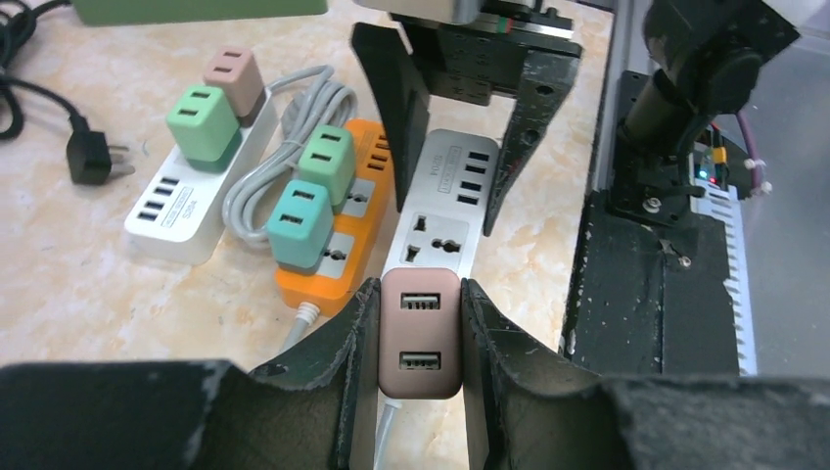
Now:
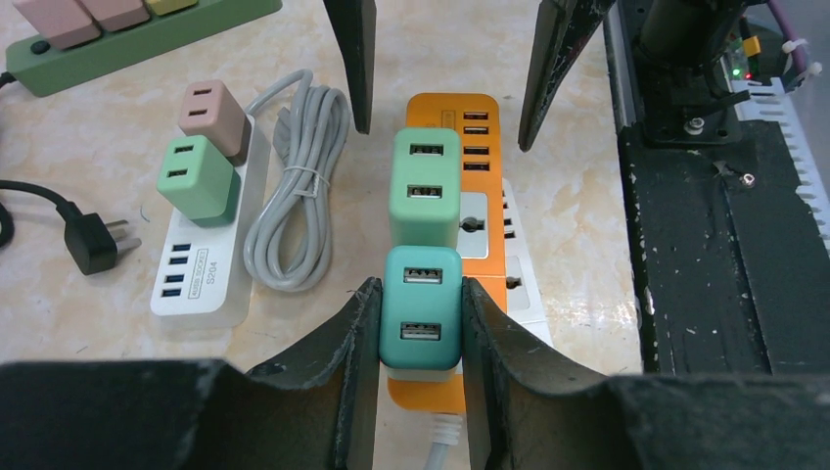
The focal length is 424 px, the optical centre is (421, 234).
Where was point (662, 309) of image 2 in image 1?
[581, 352]
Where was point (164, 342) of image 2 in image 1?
[126, 262]
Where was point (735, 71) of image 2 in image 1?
[702, 173]
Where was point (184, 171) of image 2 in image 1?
[194, 113]
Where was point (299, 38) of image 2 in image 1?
[333, 41]
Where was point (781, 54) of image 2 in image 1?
[744, 169]
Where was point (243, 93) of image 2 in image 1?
[268, 72]
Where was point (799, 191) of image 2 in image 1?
[726, 283]
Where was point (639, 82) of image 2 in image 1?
[615, 157]
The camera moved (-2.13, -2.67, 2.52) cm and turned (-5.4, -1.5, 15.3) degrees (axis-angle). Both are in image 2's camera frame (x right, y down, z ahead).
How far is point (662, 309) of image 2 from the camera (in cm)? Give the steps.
In image 1: (581, 352)
Lens distortion: small
With the camera's turn undone = (581, 352) rotated by (5.4, 1.5, -15.3) degrees = (611, 264)
Parallax in x = 611 - 662 = -51 px
Pixels from centre = 611 - 421 = 190 px
Depth = (focal length * move right - pixels from centre * move ahead) / parallax = (424 * (-2.13) - 190 * 2.52) / (-51) = (-903.12 - 478.8) / (-51) = -1381.92 / (-51) = 27.1 cm
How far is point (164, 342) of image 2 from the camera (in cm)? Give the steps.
In image 1: (126, 262)
Lens distortion: small
With the camera's turn undone = (126, 262) rotated by (5.4, 1.5, -15.3) degrees = (157, 296)
Parallax in y = 296 - 342 = -46 px
Pixels from centre = 296 - 234 = 62 px
Depth = (focal length * move down - pixels from centre * move ahead) / parallax = (424 * (-2.67) - 62 * 2.52) / (-46) = (-1132.08 - 156.24) / (-46) = -1288.32 / (-46) = 28.0 cm
